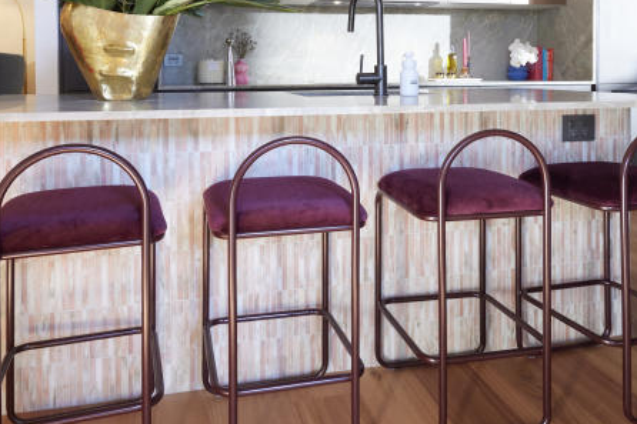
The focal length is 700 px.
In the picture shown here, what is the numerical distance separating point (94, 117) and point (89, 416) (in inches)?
24.6

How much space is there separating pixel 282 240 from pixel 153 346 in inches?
18.9

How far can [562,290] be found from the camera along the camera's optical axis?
7.67 ft

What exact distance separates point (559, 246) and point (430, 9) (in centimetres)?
317

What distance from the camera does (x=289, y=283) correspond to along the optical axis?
2109 millimetres

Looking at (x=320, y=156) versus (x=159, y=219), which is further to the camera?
(x=320, y=156)

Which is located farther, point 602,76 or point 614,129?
point 602,76

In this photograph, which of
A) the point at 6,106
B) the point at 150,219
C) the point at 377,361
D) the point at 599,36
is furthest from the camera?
the point at 599,36

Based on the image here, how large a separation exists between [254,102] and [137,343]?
2.51 ft

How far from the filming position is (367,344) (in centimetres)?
224

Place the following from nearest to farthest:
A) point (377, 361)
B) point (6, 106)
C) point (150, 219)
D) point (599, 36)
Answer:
point (150, 219), point (6, 106), point (377, 361), point (599, 36)

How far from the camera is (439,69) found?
16.9 feet

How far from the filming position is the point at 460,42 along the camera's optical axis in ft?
17.0

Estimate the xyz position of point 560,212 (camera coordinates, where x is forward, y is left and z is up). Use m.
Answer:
(2.32, -0.80, 0.00)

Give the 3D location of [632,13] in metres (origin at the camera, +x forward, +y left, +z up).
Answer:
(4.92, -2.26, 1.44)

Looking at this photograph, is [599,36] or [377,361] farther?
[599,36]

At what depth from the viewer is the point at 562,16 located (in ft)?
16.8

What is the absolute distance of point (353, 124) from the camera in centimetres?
210

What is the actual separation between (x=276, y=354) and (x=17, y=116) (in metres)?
1.05

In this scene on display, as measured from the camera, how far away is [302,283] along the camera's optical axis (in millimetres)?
2116

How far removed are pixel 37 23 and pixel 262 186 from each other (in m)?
2.80

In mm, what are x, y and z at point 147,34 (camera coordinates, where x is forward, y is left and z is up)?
(1887, 468, 488)

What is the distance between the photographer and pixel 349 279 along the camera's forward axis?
2161mm
